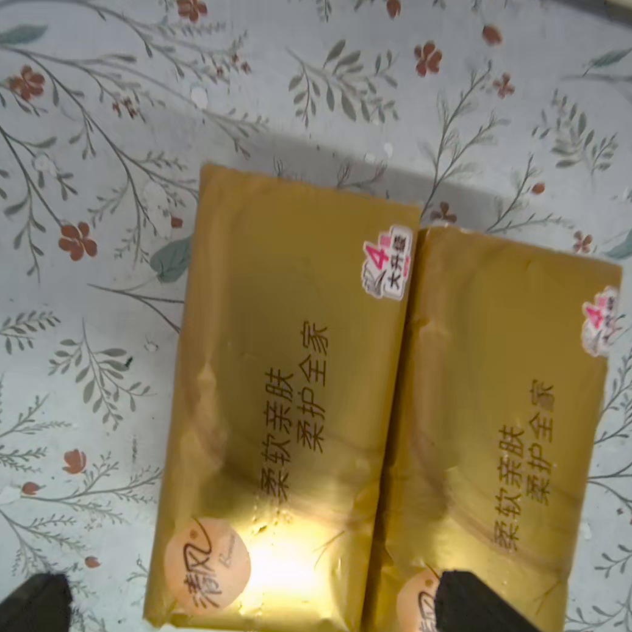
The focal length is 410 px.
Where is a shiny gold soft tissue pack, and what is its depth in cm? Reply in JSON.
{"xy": [310, 265], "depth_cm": 14.1}
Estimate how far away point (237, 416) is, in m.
0.14
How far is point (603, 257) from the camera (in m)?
0.23
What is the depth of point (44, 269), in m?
0.20
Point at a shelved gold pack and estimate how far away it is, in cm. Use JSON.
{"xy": [289, 344], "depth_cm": 14.0}
